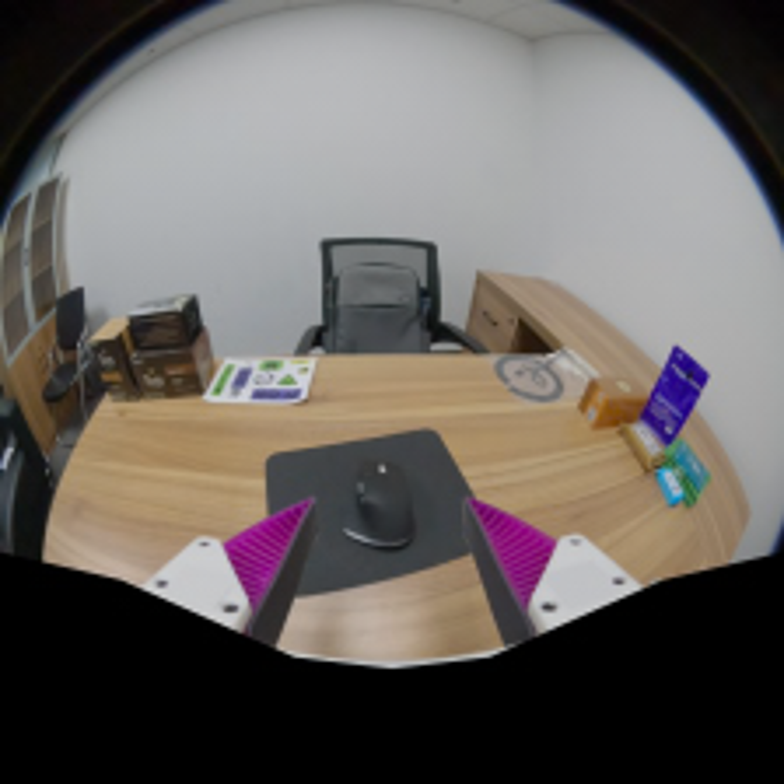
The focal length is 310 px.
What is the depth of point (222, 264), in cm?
142.0
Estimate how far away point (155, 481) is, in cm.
32.5
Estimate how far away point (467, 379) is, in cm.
59.0
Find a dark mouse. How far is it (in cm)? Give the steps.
Position in the image: (386, 505)
Edges: (359, 499), (410, 511)
Span in the image = √((410 - 359)² + (511 - 499)²) = 52 px
Real span ≈ 5.9 cm
Distance = focal length · real span / span in the image = 310 · 5.9 / 52 = 35.2 cm
